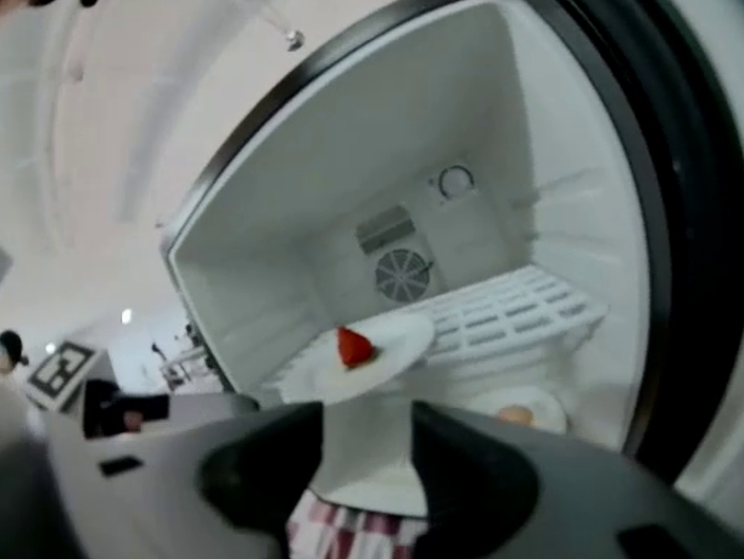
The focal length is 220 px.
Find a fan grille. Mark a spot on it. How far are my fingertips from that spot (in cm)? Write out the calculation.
Where the fingertips would meet: at (350, 401), depth: about 10.7 cm
Fan grille: at (402, 272), depth: about 31.7 cm
Ahead = object depth - fingertip depth = 31.7 - 10.7 = 21.0 cm
Right of the fingertips: about 6.5 cm
Down from the fingertips: about -9.4 cm
Total distance = sqrt(ahead^2 + right^2 + down^2) = sqrt(21.0^2 + 6.5^2 + (-9.4)^2) = 23.9 cm
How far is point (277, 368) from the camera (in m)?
0.29
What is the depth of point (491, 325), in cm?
16.1
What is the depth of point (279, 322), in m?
0.32
